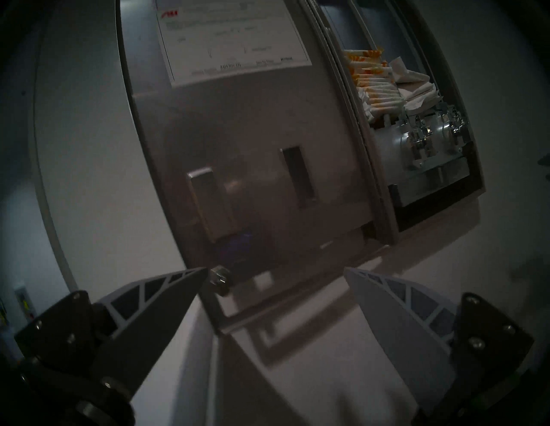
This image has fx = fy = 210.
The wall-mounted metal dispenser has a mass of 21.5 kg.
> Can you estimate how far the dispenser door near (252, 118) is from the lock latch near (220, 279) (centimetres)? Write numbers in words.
Twenty-one centimetres.
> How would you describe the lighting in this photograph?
Dim, with dark corners.
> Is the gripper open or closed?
The gripper is open, with its two fingers spread well apart.
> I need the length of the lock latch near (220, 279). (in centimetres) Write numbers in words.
Four centimetres.
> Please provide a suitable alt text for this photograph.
A robotic gripper faces a wall-mounted metal dispenser with a paper notice on its front and small wrapped items visible in an open compartment.
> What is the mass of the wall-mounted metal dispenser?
The mass of the wall-mounted metal dispenser is 21.5 kg.
